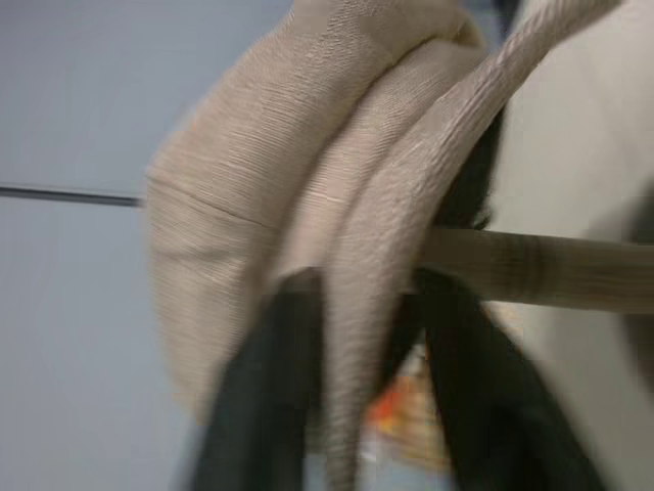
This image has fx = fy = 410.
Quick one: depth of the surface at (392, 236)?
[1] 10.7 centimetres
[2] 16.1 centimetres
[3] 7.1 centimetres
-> [3] 7.1 centimetres
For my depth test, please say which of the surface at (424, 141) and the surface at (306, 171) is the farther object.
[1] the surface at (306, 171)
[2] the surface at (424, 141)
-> [1] the surface at (306, 171)
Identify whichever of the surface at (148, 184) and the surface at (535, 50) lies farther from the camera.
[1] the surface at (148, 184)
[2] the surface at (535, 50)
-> [1] the surface at (148, 184)
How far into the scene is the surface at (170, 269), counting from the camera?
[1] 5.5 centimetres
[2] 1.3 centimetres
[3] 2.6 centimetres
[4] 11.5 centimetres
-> [4] 11.5 centimetres
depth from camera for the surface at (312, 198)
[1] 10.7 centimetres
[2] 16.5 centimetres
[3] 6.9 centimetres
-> [1] 10.7 centimetres
